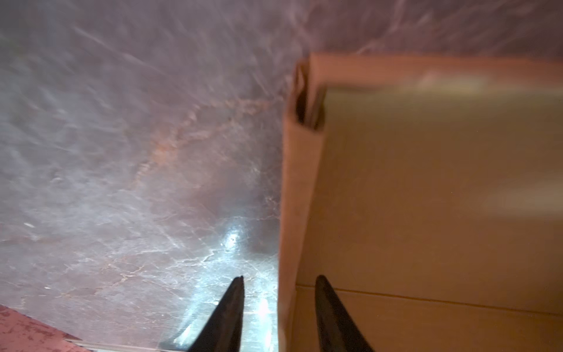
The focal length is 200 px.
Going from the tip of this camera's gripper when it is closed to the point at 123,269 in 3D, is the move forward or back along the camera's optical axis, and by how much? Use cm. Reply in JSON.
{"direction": "forward", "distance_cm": 7.4}

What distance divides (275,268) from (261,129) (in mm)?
99

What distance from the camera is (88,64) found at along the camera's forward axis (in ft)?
0.228

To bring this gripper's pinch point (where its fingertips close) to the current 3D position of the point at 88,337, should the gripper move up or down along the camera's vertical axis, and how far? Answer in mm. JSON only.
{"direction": "down", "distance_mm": 225}

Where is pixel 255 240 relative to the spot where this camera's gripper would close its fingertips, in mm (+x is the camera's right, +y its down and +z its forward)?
(-14, -13, 27)

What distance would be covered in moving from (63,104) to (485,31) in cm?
14.5

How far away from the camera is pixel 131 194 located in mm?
108

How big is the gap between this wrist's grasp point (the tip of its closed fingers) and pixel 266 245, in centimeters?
3.1

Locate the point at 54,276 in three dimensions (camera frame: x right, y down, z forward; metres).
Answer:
(-0.224, 0.095, 0.197)

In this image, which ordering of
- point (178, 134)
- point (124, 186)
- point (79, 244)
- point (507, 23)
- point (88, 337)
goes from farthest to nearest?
point (88, 337) → point (79, 244) → point (124, 186) → point (178, 134) → point (507, 23)

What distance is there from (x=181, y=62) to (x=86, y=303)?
1.050 feet

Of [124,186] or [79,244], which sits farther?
[79,244]

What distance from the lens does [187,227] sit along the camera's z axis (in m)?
0.121

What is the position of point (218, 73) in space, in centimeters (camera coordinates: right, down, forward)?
(-2.0, -3.1, 6.6)

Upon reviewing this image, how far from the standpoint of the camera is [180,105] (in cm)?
7.4

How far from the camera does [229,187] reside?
0.096m

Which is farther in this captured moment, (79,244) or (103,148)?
(79,244)

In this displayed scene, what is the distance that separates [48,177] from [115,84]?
0.082m

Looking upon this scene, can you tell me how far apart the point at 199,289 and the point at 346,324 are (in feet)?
0.494

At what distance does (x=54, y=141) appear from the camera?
92 millimetres

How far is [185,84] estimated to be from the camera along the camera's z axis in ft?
0.228

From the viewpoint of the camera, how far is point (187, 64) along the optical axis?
66 millimetres

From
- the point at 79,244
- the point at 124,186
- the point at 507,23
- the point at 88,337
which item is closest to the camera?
the point at 507,23

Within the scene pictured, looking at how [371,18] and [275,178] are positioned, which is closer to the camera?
[371,18]

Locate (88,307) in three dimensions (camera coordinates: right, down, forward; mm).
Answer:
(-239, 155, 247)

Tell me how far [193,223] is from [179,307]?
0.148 m

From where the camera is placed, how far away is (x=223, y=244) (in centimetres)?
12.7
